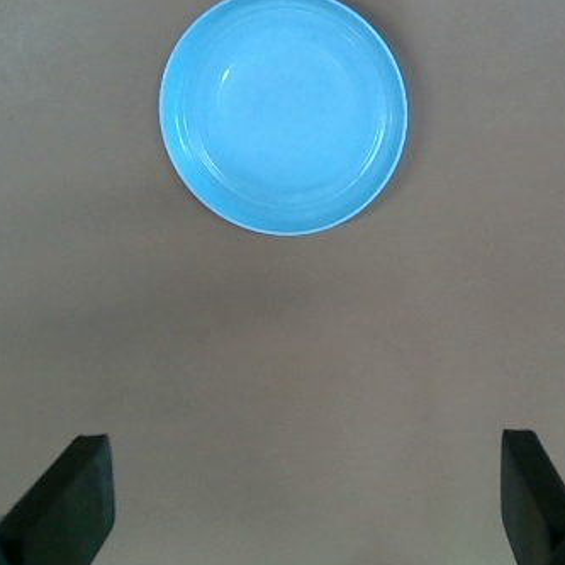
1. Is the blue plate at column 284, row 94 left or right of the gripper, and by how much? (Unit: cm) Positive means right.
-4.5
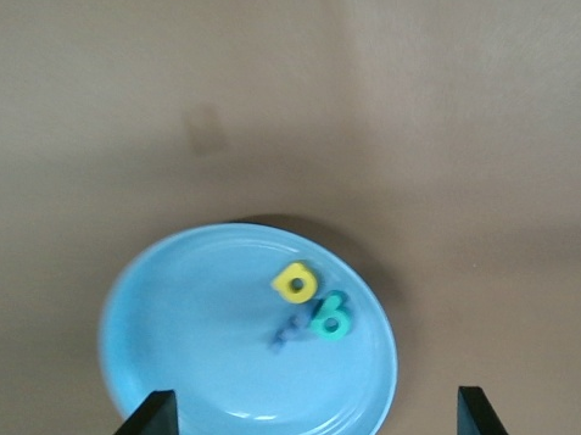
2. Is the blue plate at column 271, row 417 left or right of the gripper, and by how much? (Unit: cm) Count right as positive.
-4.7
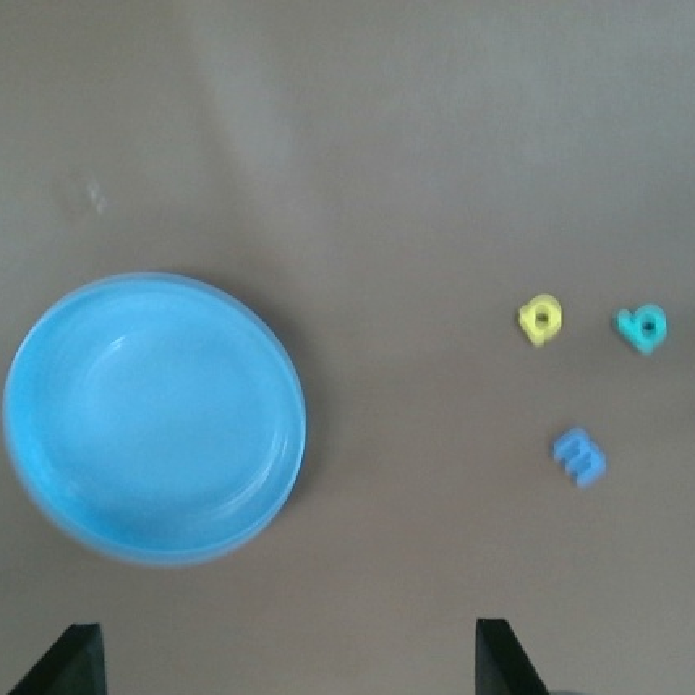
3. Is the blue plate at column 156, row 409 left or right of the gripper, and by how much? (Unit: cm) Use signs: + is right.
-11.0
